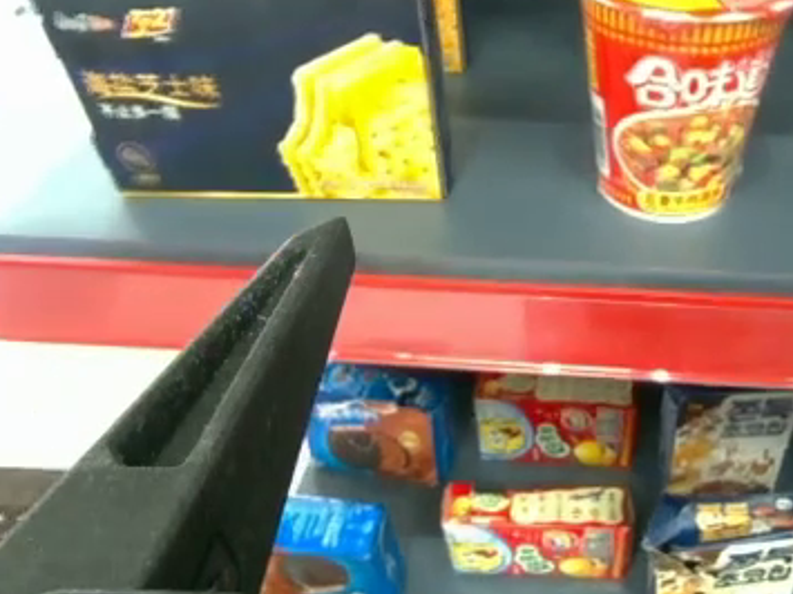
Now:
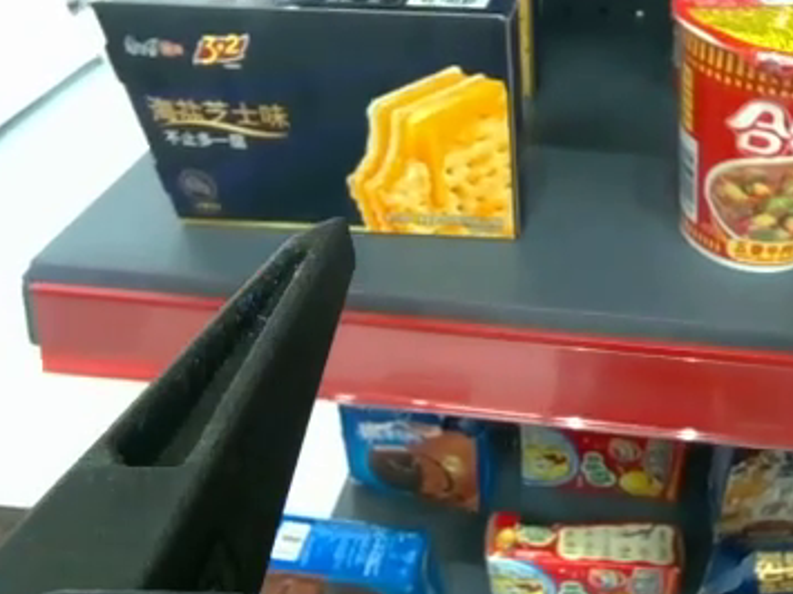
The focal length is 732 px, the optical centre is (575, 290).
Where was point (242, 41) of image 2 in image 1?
[168, 14]
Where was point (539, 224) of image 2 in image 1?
[466, 186]
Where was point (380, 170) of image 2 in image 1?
[309, 137]
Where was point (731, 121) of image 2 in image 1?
[629, 77]
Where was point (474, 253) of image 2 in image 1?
[404, 214]
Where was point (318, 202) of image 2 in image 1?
[253, 171]
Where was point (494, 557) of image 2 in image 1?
[450, 523]
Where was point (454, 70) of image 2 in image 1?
[371, 37]
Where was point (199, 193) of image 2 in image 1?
[138, 164]
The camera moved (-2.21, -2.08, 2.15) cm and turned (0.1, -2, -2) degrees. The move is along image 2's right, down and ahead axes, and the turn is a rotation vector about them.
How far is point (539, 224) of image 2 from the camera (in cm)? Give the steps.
Same point in image 1: (466, 186)
Lens distortion: small
Without the rotation = (466, 186) rotated by (-0.1, 2, 2) degrees = (496, 184)
Disparity in x = 496 − 539 = -43 px
Pixels from centre = 496 − 575 = -79 px
Depth = (focal length × move right − pixels from centre × move ahead) ÷ disparity = (732 × (-2.21) − (-79) × 2.15) ÷ (-43) = (-1617.72 − (-169.85)) ÷ (-43) = -1447.87 ÷ (-43) = 33.7 cm
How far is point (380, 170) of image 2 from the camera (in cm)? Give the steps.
Same point in image 1: (309, 137)
Lens distortion: small
Without the rotation = (309, 137) rotated by (-0.1, 2, 2) degrees = (343, 131)
Disparity in y = 131 − 170 = -39 px
Pixels from centre = 131 − 290 = -159 px
Depth = (focal length × move down − pixels from centre × move ahead) ÷ disparity = (732 × (-2.08) − (-159) × 2.15) ÷ (-39) = (-1522.56 − (-341.85)) ÷ (-39) = -1180.71 ÷ (-39) = 30.3 cm
